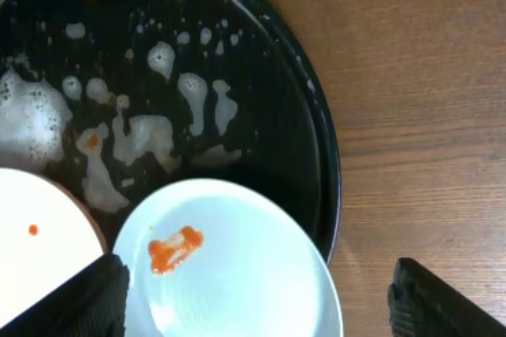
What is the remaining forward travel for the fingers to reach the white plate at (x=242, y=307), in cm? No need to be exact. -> 17 centimeters
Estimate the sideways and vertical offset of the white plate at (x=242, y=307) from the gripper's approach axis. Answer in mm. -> 11 millimeters left, 197 millimeters down
